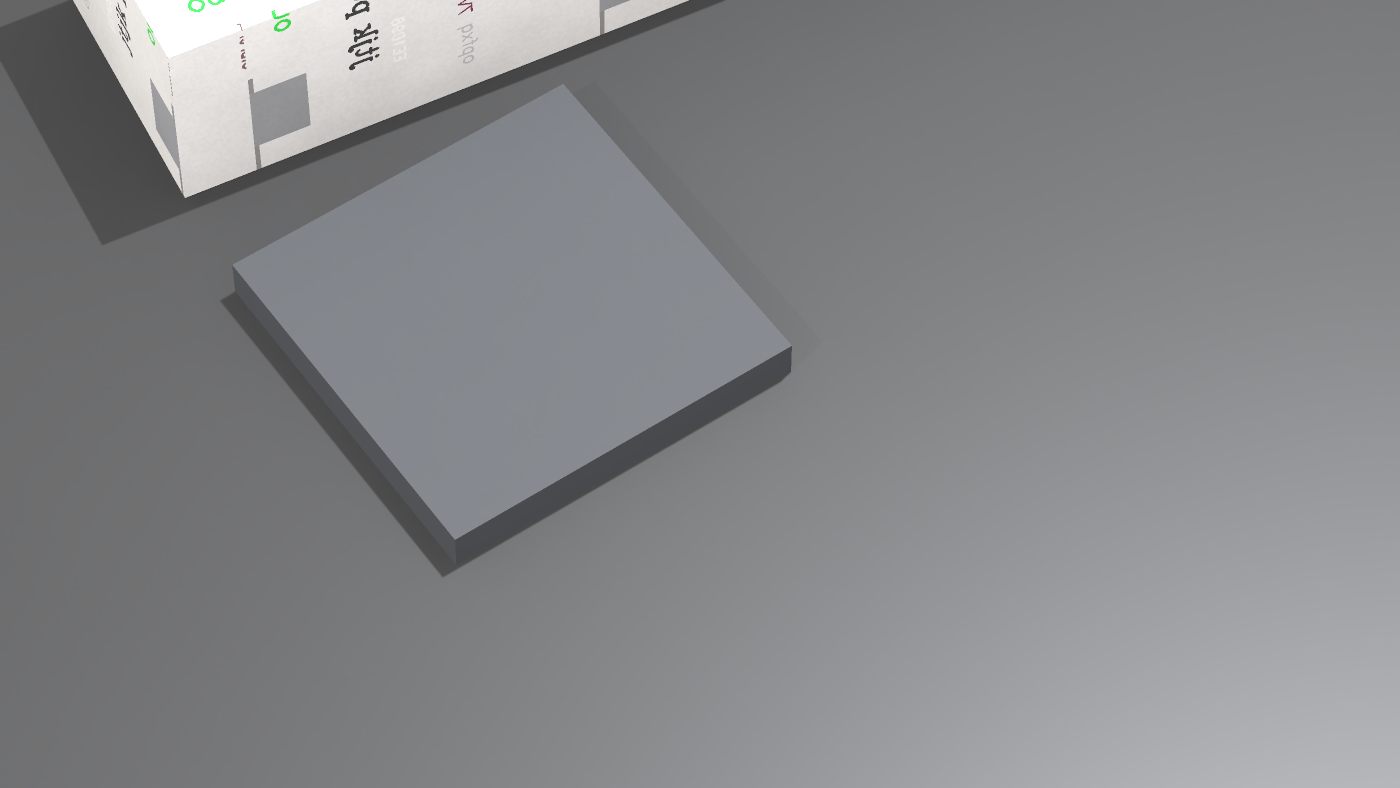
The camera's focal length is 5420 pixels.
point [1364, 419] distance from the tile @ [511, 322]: 0.138 m
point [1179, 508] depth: 0.861 m
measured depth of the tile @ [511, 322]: 0.872 m
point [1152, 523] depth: 0.860 m
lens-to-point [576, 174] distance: 0.889 m
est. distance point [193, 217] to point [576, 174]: 0.064 m
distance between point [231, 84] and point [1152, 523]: 0.164 m
